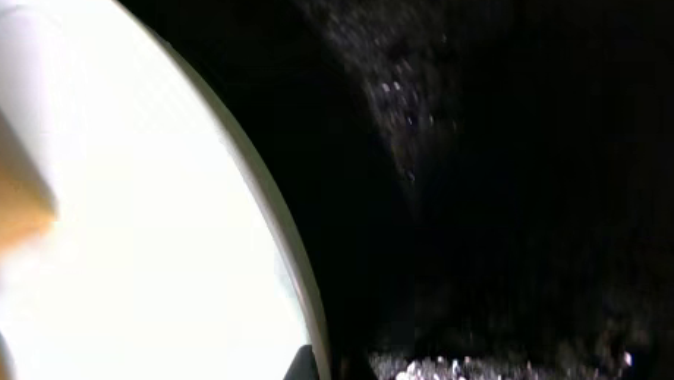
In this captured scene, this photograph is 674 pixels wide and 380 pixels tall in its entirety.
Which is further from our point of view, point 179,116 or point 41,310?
point 41,310

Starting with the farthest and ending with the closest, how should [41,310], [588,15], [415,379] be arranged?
[41,310], [415,379], [588,15]

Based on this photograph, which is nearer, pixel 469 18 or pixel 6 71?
pixel 469 18

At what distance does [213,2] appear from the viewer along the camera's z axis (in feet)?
0.309

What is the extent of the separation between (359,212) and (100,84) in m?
0.066

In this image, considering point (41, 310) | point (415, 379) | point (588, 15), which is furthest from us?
point (41, 310)

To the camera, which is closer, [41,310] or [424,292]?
[424,292]

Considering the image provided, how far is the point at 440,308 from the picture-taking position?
0.093 meters

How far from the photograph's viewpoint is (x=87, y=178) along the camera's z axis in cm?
11.4

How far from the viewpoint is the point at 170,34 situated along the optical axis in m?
0.100

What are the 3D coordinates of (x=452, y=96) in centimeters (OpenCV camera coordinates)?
(2.0, -1.6, 8.5)

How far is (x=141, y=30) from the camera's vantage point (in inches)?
3.96

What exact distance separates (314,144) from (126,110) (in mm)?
46

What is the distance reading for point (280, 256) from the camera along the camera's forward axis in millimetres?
102

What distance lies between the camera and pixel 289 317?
0.104m

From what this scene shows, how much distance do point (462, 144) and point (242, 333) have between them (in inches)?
2.55

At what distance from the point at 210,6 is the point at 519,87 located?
0.060 m

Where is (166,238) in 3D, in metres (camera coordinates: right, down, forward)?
(-0.040, 0.011, 0.110)

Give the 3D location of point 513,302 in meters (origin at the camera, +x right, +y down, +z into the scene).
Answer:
(0.033, 0.021, 0.089)

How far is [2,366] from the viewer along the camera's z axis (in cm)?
13.6

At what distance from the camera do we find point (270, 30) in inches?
3.62

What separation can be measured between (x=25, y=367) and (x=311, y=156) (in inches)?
4.42

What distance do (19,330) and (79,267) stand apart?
3.4 centimetres
